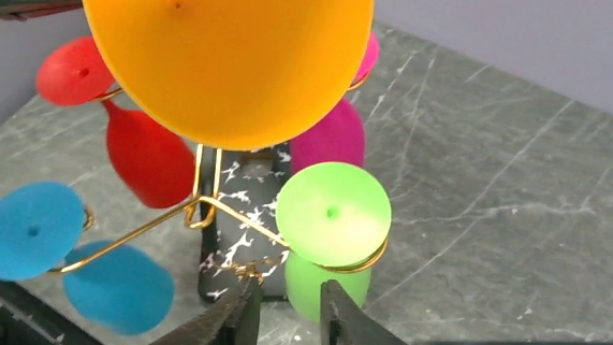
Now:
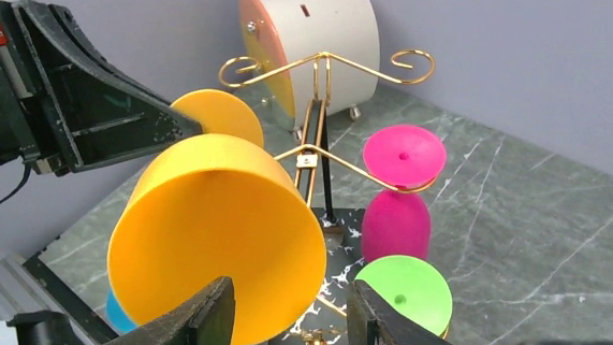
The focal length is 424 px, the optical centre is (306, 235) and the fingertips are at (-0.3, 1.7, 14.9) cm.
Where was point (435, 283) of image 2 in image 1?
[372, 192]
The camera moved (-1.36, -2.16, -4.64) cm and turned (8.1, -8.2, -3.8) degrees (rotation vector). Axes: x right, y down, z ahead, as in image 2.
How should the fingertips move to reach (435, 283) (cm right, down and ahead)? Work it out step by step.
Same point in image 1: (372, 192)
Lens distortion: small
Corrected for the turn = (372, 192) rotated by (-8.1, 8.2, 3.8) degrees = (437, 258)
Disparity in y = 258 - 283 = -25 px
Pixels from centre = 258 - 235 = 23 px
Depth = (focal length · move down - pixels from centre · move ahead) / disparity = (424 · (-2.16) - 23 · (-4.64)) / (-25) = (-915.84 - (-106.72)) / (-25) = -809.12 / (-25) = 32.4 cm
Right of the camera = (x - centre x) · depth / focal length = (435 - 306) · 32.4 / 424 = 9.9 cm
Down from the camera = (y - centre y) · depth / focal length = (283 - 235) · 32.4 / 424 = 3.7 cm
Offset = (right, down, depth) - fingertips = (9.9, 3.7, 32.4) - (-0.3, 1.7, 14.9) = (10.2, 2.0, 17.5) cm
Would closing now pinch that exact spot? no
